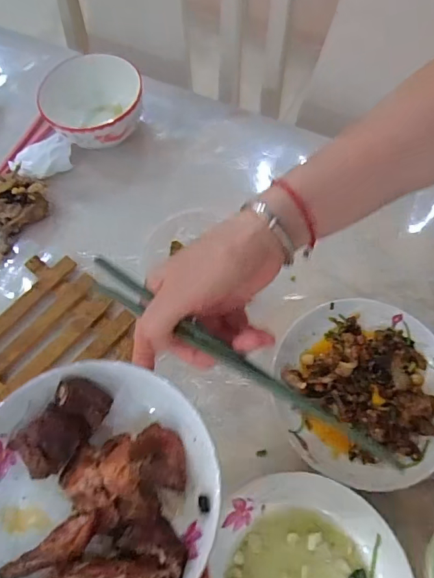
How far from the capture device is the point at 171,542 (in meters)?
0.301

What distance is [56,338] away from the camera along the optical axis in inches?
18.75

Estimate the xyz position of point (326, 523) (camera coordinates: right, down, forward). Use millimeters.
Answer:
(92, 195, 398)

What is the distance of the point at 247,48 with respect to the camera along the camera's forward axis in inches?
63.92

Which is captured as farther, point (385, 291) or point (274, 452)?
point (385, 291)

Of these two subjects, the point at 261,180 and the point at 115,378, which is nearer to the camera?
the point at 115,378

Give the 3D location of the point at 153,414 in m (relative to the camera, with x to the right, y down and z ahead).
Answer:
(-0.047, 0.092, 0.349)

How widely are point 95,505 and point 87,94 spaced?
0.504 meters

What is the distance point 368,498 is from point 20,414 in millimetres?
282

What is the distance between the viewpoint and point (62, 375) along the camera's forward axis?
0.347 meters

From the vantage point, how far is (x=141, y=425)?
0.351 meters

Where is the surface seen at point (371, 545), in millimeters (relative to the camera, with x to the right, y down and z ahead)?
(124, 205, 382)

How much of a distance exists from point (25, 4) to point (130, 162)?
5.025 feet

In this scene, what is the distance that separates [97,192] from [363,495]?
0.428 m

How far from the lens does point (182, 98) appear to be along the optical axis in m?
0.611

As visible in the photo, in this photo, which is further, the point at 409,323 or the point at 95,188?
the point at 95,188

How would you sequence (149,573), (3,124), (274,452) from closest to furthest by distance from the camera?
(149,573) → (274,452) → (3,124)

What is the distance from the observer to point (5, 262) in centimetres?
52.2

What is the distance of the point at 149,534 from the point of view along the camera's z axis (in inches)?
11.84

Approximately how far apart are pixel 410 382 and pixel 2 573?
352 millimetres

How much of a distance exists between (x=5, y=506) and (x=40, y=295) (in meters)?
0.230

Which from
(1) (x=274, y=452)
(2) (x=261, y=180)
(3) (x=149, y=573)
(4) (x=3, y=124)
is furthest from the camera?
(4) (x=3, y=124)

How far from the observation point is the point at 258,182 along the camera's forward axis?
1.803ft
